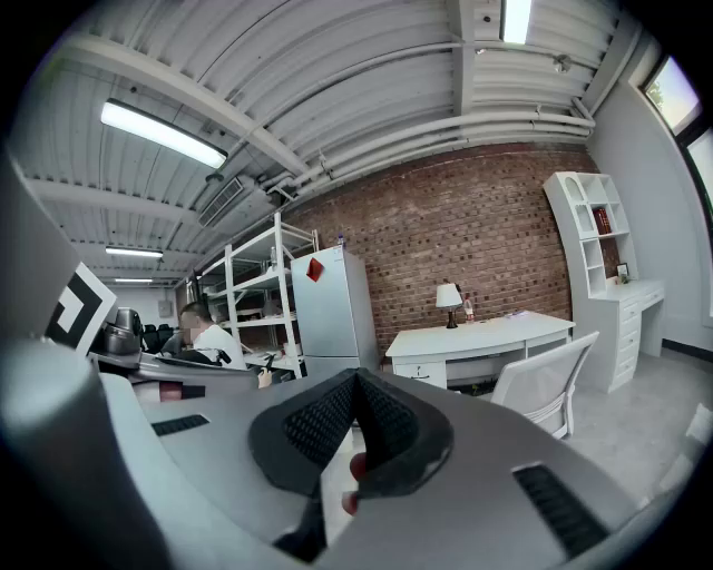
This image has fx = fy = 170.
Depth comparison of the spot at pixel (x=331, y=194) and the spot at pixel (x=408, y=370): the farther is the spot at pixel (x=331, y=194).
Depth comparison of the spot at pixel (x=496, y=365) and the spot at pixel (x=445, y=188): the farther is the spot at pixel (x=445, y=188).
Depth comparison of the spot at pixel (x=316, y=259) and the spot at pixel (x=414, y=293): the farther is the spot at pixel (x=414, y=293).
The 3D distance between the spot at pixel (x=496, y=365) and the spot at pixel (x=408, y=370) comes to 0.85 meters.
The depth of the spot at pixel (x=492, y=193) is 1.26 meters.
